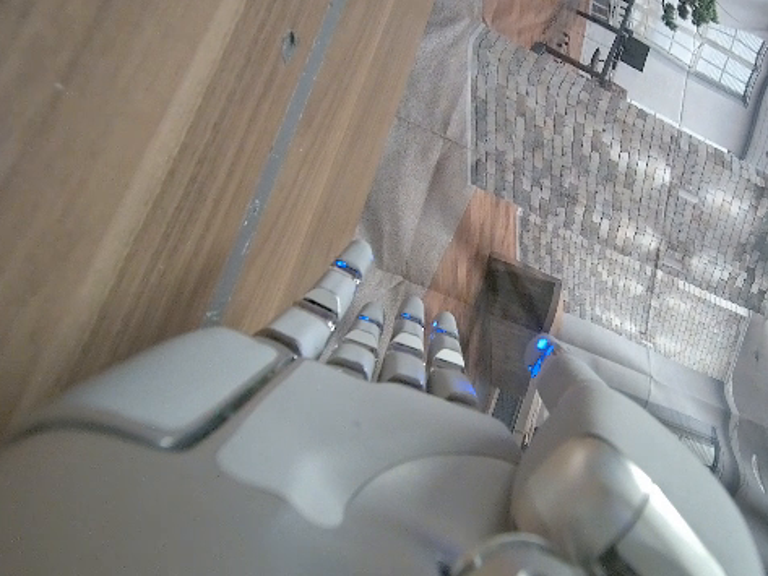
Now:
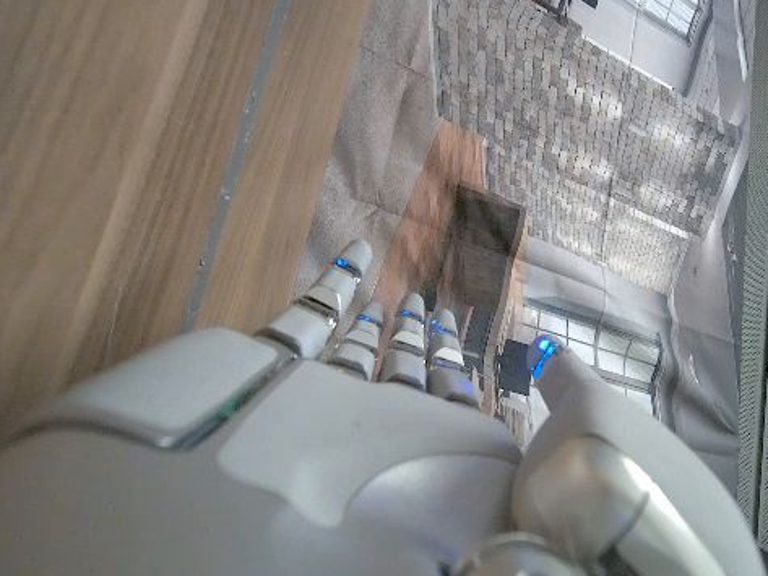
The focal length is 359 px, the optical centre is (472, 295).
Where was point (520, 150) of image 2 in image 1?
[557, 218]
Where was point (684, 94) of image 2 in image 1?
[741, 157]
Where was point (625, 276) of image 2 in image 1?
[675, 358]
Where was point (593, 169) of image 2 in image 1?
[638, 239]
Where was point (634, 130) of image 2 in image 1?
[684, 196]
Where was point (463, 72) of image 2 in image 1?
[500, 139]
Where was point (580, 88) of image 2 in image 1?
[624, 153]
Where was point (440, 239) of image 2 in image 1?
[467, 312]
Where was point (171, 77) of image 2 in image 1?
[127, 229]
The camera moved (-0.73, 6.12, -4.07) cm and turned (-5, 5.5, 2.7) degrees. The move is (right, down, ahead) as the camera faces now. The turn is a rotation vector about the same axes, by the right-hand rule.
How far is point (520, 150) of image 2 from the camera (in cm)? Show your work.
Same point in image 1: (557, 218)
Lens distortion: small, but non-square pixels can throw off triangulation
Estimated depth: about 62.4 cm
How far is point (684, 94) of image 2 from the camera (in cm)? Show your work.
Same point in image 1: (741, 157)
Lens distortion: small, but non-square pixels can throw off triangulation
Estimated depth: about 77.1 cm
